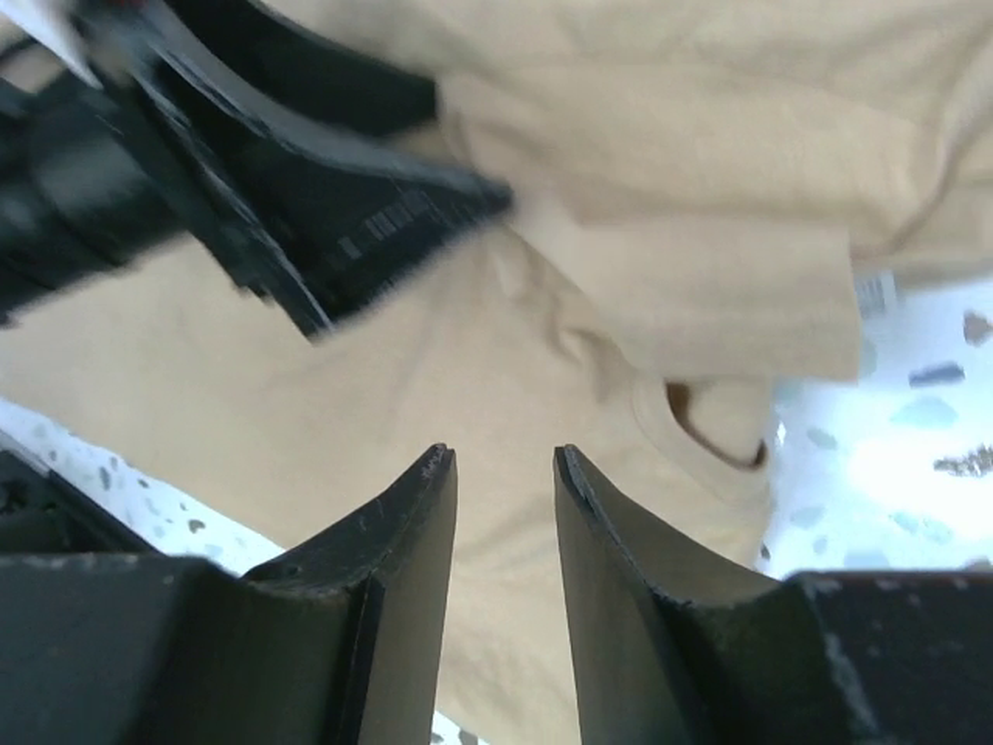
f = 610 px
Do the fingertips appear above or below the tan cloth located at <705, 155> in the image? In the image, the fingertips are below the tan cloth located at <705, 155>.
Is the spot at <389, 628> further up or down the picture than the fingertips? The spot at <389, 628> is further down in the picture.
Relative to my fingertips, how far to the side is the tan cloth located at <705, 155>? About 76mm right.
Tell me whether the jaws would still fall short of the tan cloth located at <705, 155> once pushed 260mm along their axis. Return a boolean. False
